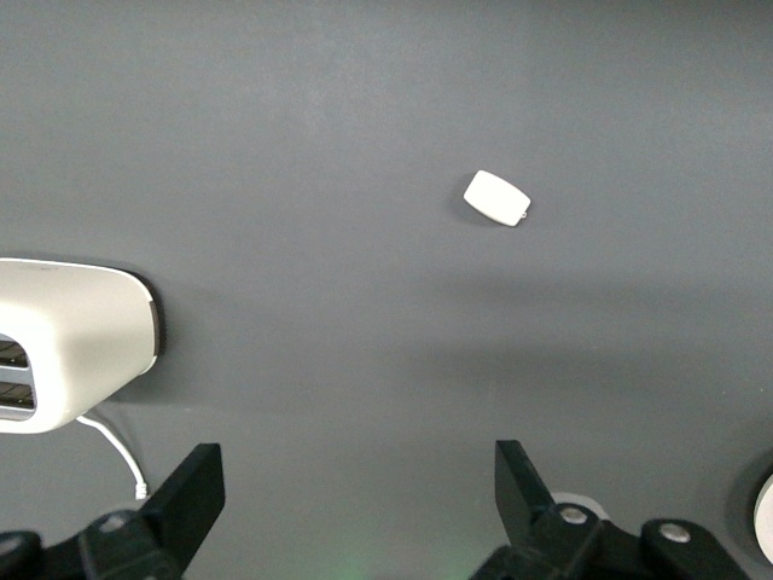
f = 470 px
remaining stroke from the jaw tips to the white appliance	26.1 cm
remaining stroke from the jaw tips to the bun	32.2 cm
the white appliance left-right offset from the jaws	Left by 28.0 cm
the bun left or right of hand	Right
